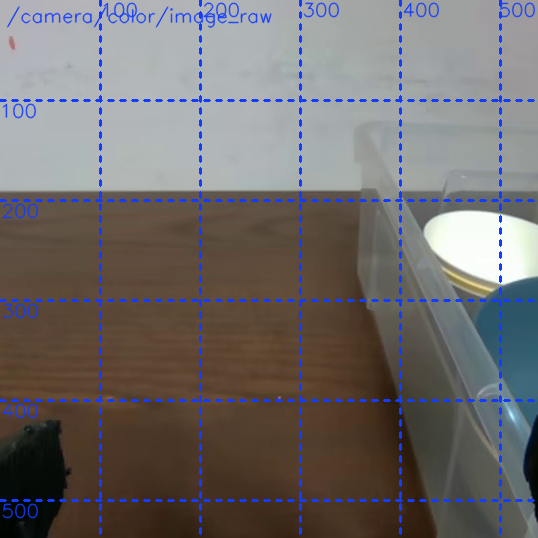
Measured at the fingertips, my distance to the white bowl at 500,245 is 0.357 m.
